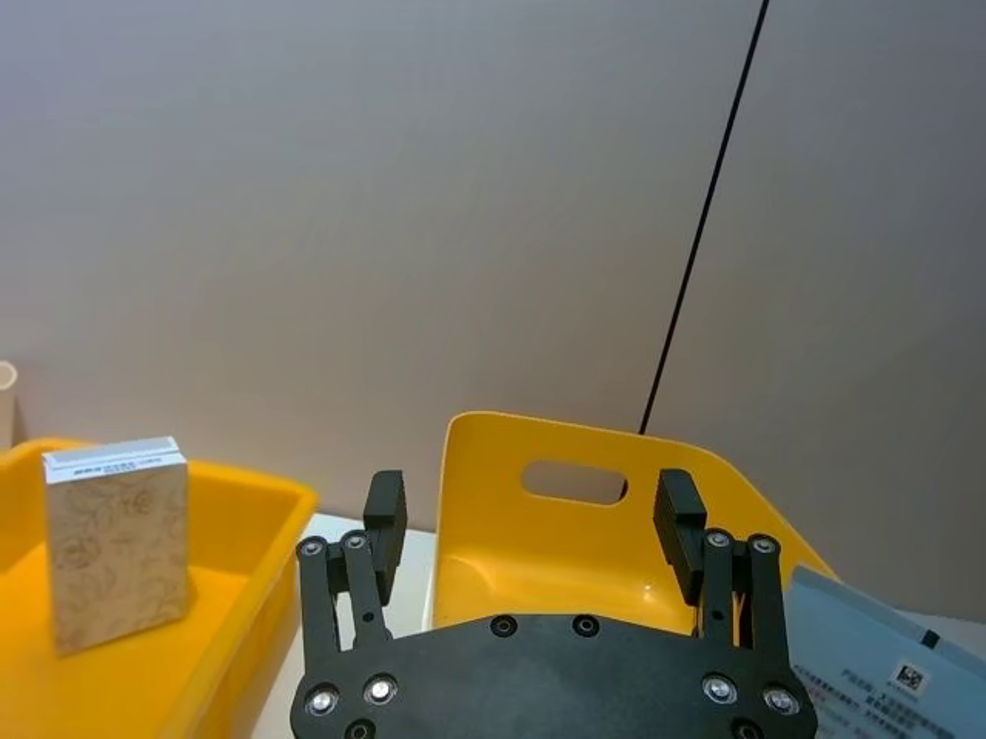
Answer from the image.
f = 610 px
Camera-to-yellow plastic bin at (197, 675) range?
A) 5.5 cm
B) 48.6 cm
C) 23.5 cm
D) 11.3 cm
C
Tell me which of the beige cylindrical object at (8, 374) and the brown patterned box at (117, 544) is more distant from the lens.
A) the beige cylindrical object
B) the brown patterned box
A
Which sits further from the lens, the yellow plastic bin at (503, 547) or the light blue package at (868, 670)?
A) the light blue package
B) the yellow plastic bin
B
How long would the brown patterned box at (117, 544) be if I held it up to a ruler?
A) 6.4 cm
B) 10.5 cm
B
